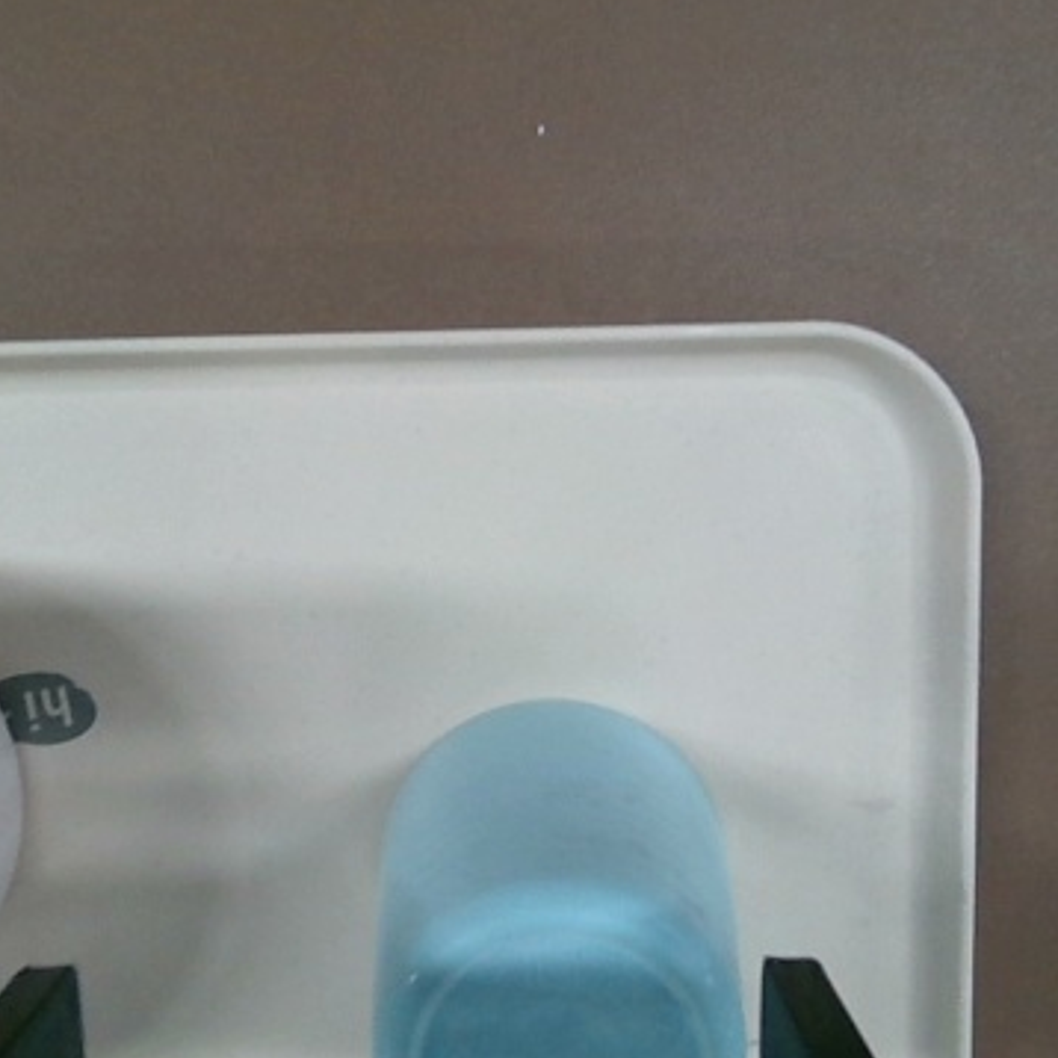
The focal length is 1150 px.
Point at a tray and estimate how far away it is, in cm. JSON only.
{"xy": [237, 568], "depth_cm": 24.8}
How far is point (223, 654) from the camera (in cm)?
24.9
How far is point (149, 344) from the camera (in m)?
0.242
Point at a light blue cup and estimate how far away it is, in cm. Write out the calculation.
Pixel: (560, 1032)
Edge pixels: (379, 966), (734, 966)
Apparent size = 734 − 379 = 355 px
Physical size ≈ 5.0 cm
Depth = focal length × physical size / apparent size = 1150 × 5.0 / 355 = 16.2 cm
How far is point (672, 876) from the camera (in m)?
0.176
